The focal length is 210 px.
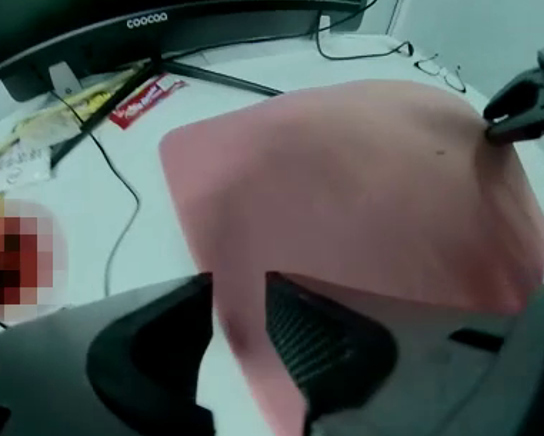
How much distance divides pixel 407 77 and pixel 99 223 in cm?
58.2

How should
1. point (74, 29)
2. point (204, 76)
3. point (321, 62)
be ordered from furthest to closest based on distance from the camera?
1. point (321, 62)
2. point (204, 76)
3. point (74, 29)

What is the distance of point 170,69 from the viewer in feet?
0.777

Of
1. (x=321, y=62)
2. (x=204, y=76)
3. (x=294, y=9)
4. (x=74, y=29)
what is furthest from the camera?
(x=321, y=62)

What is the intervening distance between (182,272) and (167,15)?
9.86 inches

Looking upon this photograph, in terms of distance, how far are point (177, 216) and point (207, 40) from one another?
349 millimetres

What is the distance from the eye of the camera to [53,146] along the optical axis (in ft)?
0.536

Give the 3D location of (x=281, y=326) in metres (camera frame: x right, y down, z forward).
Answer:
(0.005, 0.049, 0.097)

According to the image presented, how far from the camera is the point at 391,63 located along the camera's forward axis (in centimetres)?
39.4

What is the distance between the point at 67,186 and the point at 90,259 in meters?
0.090

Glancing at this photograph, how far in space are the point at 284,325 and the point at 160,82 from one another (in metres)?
0.299

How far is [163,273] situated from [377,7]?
816mm

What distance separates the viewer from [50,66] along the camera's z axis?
0.558 feet

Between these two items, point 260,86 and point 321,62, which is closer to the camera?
point 260,86

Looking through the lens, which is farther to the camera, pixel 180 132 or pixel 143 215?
pixel 180 132

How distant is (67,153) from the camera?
0.174 metres

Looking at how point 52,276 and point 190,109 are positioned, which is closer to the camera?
point 52,276

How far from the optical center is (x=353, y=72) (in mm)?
345

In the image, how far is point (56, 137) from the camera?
6.26 inches

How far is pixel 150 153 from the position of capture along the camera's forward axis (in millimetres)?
197

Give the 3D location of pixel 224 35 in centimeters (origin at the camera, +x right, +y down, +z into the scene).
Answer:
(-7.7, -33.9, 30.4)

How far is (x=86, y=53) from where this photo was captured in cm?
14.1

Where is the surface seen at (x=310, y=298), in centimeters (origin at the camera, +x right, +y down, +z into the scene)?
(1.5, 3.0, 8.3)
